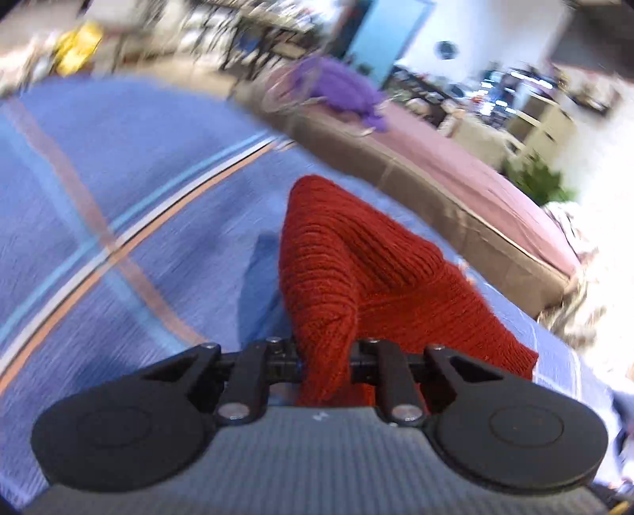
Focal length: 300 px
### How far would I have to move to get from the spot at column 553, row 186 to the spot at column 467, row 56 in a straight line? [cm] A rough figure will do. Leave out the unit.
294

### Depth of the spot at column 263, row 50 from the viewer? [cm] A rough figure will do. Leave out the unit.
245

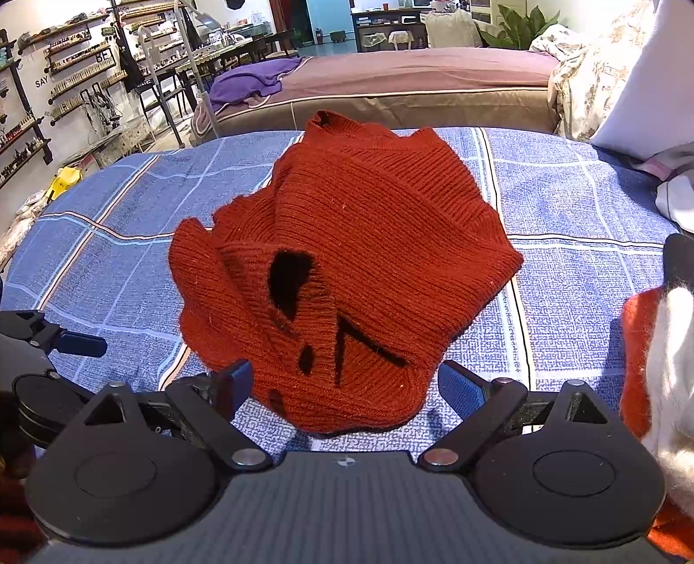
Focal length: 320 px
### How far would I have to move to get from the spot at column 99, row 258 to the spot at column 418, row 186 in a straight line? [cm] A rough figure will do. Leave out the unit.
48

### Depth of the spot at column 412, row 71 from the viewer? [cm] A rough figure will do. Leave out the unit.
79

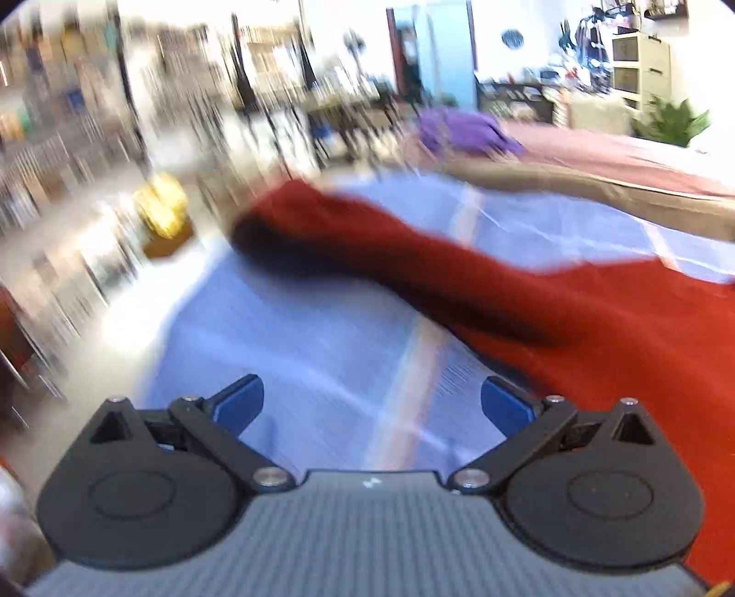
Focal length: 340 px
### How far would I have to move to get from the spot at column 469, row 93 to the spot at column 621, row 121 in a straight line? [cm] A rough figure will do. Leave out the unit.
286

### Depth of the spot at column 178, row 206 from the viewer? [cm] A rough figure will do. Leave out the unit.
199

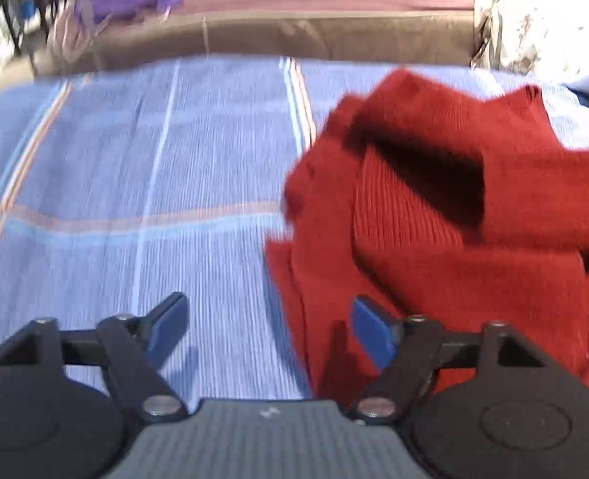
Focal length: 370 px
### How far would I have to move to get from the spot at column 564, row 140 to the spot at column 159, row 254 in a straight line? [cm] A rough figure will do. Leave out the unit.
53

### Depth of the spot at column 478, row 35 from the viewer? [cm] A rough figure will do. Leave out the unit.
84

